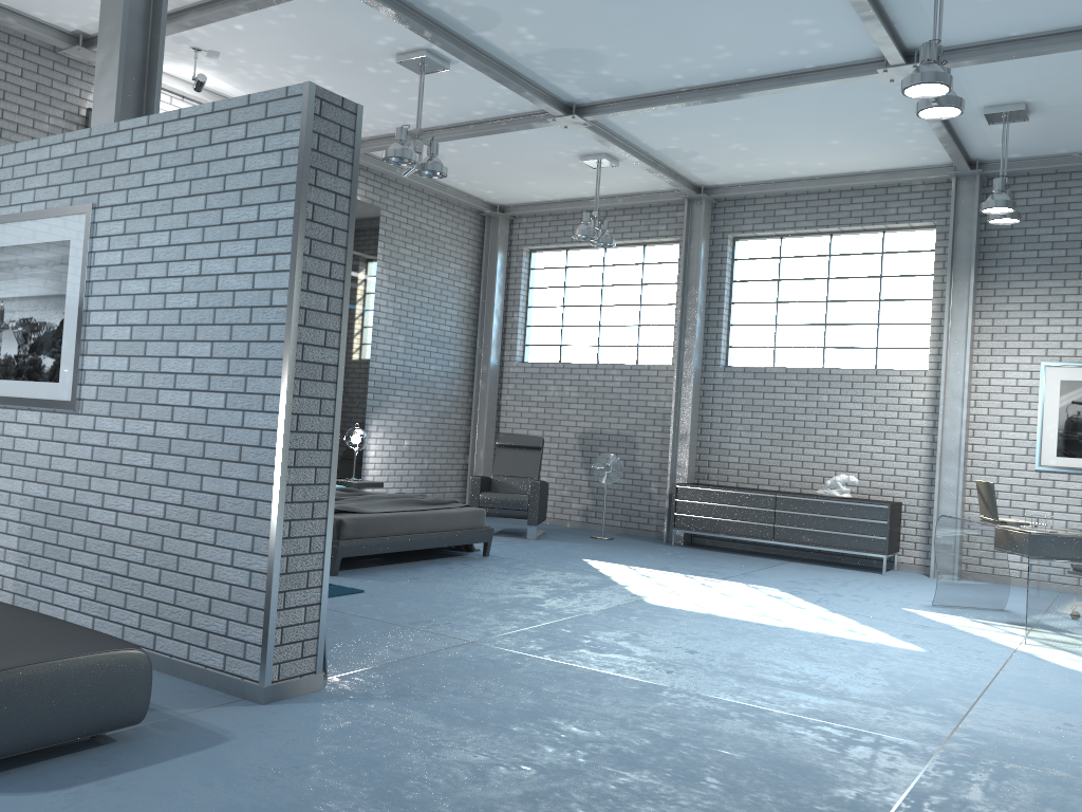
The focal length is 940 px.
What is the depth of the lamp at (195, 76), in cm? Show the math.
Edge pixels: (199, 48), (199, 93)
Physical span ≈ 35.9 cm
Span in the image = 93 - 48 = 45 px
Distance from the camera = focal length × physical span / span in the image = 940 × 35.9 / 45 = 749.9 cm
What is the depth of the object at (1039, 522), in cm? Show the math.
Edge pixels: (1022, 521), (1062, 527)
Physical span ≈ 26.3 cm
Span in the image = √((1062 - 1022)² + (527 - 521)²) = 40 px
Distance from the camera = focal length × physical span / span in the image = 940 × 26.3 / 40 = 618.0 cm
